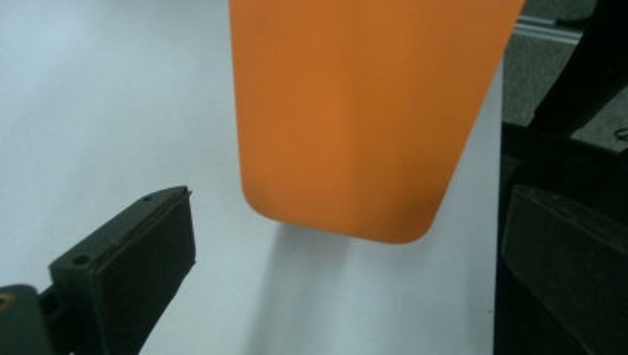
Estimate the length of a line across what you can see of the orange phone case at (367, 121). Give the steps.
Actual size ≈ 7.2 cm
Edge pixels: (237, 121), (473, 121)
Size in the image = 473 − 237 = 236 px
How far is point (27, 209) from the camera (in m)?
0.17
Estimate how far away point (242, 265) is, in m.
0.16
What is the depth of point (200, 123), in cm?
19.3
